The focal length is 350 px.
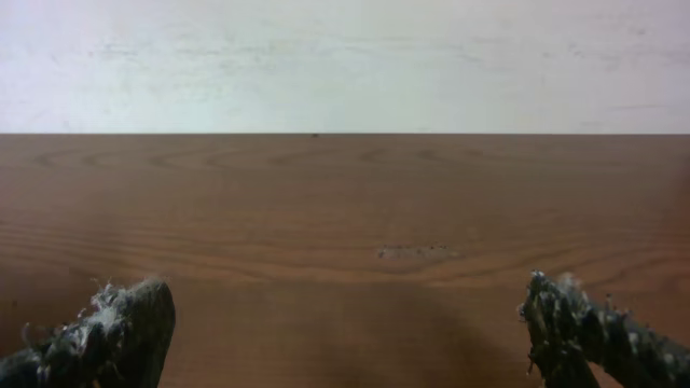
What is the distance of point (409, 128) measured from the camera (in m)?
0.615

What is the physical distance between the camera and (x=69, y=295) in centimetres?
32.2

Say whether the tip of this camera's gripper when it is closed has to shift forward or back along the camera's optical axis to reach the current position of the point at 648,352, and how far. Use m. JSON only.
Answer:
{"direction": "back", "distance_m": 0.033}

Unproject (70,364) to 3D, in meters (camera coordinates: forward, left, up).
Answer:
(0.061, 0.047, -0.030)

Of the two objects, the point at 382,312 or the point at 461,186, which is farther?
the point at 461,186

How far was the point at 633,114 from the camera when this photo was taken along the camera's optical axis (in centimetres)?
57.8

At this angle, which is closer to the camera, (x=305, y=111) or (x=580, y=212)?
(x=580, y=212)

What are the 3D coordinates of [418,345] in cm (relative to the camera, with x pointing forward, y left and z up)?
(27.3, -6.0, -12.0)

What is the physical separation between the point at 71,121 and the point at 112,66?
5.98 inches

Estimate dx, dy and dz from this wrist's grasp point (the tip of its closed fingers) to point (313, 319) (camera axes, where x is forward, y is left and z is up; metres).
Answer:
(0.201, 0.024, -0.073)

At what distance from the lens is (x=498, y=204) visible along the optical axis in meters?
0.431

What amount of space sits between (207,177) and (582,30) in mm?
596

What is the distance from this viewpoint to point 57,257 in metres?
0.367

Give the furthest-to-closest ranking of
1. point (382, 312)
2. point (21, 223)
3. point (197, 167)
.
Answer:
1. point (197, 167)
2. point (21, 223)
3. point (382, 312)

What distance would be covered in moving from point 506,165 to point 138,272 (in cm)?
49.0

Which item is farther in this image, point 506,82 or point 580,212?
point 506,82

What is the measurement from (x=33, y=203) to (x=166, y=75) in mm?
274

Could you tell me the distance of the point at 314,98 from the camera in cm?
59.8

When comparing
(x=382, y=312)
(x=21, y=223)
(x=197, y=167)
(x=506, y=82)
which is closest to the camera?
(x=382, y=312)

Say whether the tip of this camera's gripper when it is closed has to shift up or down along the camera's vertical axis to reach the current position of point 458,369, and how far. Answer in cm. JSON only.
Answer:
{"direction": "down", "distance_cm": 9.5}

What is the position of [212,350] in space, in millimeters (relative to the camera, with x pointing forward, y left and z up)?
(273, 101, -124)

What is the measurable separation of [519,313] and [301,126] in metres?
0.455

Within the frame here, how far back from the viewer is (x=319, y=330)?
28.6 centimetres

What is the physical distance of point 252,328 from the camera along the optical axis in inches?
11.37

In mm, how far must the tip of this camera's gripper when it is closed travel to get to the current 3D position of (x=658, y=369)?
65

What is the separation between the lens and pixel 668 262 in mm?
341

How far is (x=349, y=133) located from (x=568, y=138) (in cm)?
37.2
